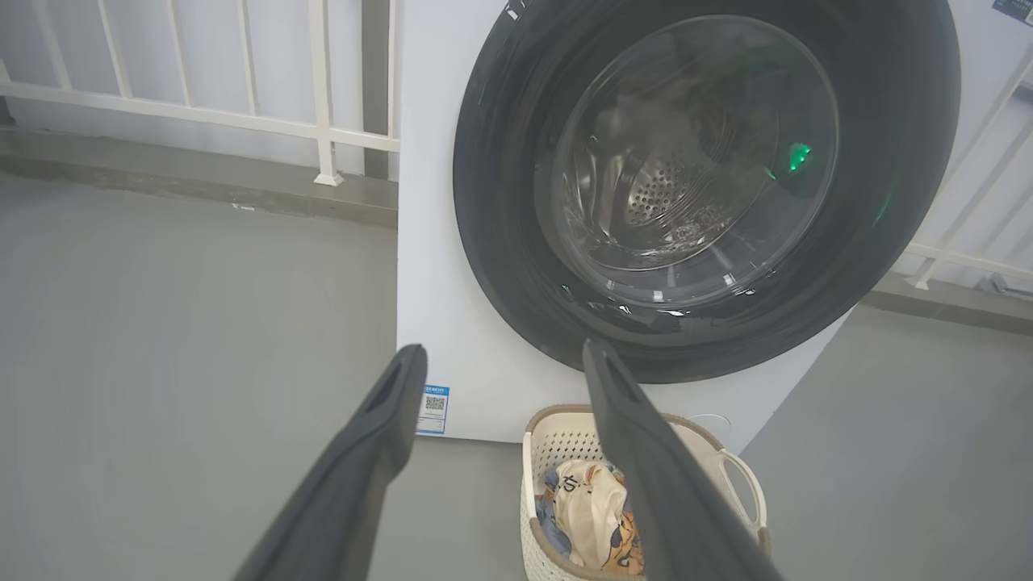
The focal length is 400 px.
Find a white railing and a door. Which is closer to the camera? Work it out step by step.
White railing: pixel (243, 121), depth ≈ 105.2 cm
Door: pixel (500, 202), depth ≈ 38.2 cm
Depths: 38.2 < 105.2
Closer to the camera: door
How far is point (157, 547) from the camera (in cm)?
42.6
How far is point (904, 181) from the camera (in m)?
0.371
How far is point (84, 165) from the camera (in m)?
1.014
